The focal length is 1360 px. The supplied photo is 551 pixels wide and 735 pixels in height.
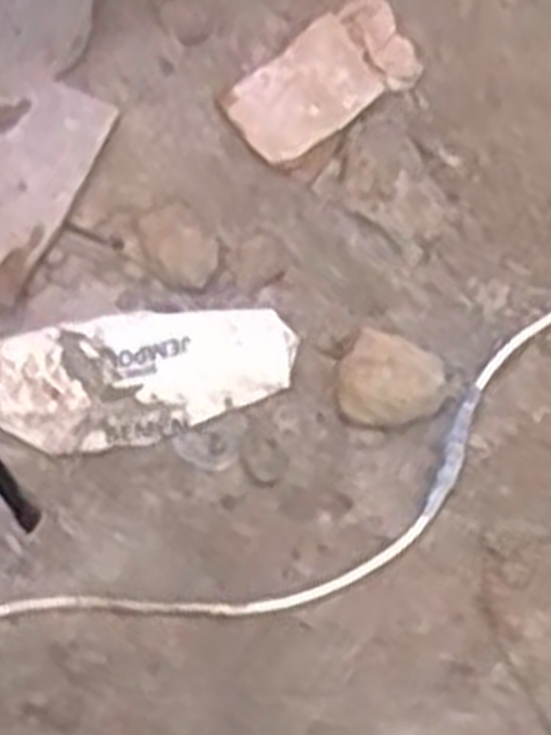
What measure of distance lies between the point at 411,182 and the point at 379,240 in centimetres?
9.2

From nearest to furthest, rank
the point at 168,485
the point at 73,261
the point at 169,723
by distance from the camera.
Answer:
1. the point at 169,723
2. the point at 168,485
3. the point at 73,261

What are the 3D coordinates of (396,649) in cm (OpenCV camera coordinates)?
(13.3, 30.8, 146.2)

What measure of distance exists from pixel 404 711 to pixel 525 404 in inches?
16.57

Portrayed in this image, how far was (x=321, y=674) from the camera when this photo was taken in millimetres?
1433

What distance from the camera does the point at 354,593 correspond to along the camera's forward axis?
4.865 ft

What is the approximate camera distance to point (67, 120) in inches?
67.76

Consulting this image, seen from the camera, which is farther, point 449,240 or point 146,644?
point 449,240

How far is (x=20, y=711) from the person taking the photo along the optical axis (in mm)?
1367

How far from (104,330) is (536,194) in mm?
585

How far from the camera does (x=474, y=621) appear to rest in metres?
1.492

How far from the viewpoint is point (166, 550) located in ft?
4.881

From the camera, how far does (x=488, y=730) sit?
1424 mm

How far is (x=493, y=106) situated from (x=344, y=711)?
83.9 cm

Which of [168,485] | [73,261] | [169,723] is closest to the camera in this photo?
[169,723]

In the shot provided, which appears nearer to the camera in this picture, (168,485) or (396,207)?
(168,485)

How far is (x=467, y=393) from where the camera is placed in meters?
1.635

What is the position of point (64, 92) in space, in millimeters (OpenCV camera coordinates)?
(-264, -343, 1725)

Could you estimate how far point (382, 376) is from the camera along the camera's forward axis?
1540 mm

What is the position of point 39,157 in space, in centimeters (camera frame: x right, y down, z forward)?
(-29.3, -25.9, 170.9)

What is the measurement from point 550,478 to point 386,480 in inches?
7.87

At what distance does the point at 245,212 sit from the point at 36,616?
59.8 cm

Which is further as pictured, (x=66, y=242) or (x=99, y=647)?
(x=66, y=242)
